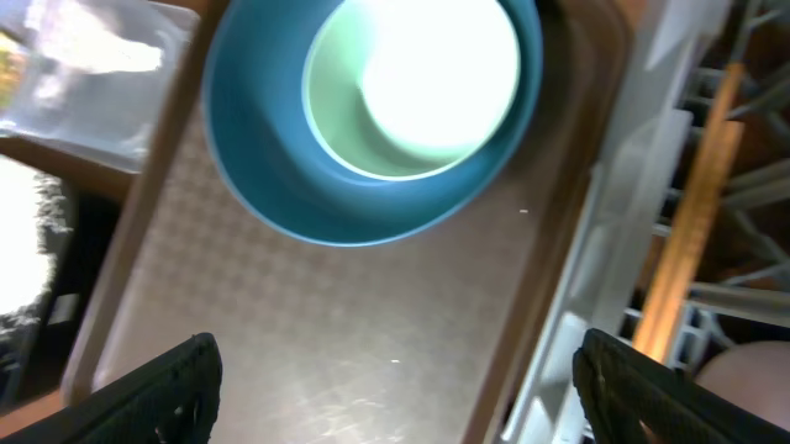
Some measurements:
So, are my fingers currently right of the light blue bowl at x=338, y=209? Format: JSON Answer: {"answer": true}
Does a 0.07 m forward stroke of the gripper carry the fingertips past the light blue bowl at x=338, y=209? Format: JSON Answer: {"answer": false}
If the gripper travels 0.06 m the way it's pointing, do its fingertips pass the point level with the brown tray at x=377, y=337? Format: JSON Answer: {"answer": false}
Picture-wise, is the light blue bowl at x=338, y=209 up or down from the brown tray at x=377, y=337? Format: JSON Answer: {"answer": "up"}
